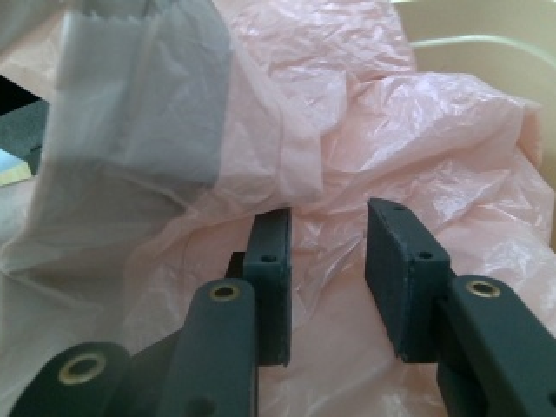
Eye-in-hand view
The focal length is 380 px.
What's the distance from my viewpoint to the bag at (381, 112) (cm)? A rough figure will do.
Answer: 13 cm
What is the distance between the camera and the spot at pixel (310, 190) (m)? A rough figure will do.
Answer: 0.10 m
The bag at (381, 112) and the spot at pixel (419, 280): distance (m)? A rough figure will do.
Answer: 0.08 m
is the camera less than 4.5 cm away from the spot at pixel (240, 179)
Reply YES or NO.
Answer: NO
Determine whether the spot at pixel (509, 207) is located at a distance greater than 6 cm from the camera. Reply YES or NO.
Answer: YES
